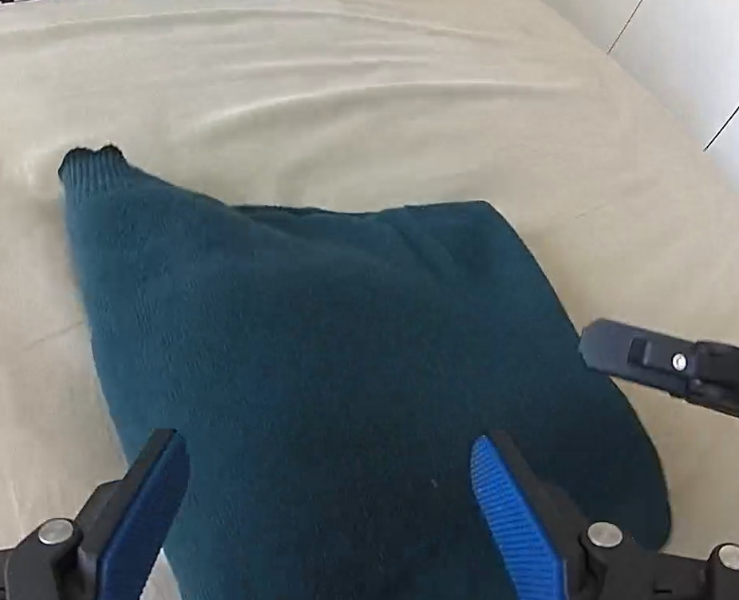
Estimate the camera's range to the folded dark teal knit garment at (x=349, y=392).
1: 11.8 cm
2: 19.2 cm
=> 2: 19.2 cm
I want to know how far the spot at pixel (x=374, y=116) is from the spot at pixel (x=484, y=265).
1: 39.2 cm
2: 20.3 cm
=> 2: 20.3 cm
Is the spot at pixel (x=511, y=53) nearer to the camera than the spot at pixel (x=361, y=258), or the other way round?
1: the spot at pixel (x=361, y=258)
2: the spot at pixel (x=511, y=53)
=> 1: the spot at pixel (x=361, y=258)
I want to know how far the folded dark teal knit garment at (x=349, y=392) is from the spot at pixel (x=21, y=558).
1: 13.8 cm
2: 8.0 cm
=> 1: 13.8 cm
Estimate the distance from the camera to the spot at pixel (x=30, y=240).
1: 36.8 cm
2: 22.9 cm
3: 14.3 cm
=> 2: 22.9 cm
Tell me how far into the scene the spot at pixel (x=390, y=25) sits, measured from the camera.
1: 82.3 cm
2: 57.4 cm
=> 2: 57.4 cm
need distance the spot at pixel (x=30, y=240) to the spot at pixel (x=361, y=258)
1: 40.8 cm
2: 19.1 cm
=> 2: 19.1 cm
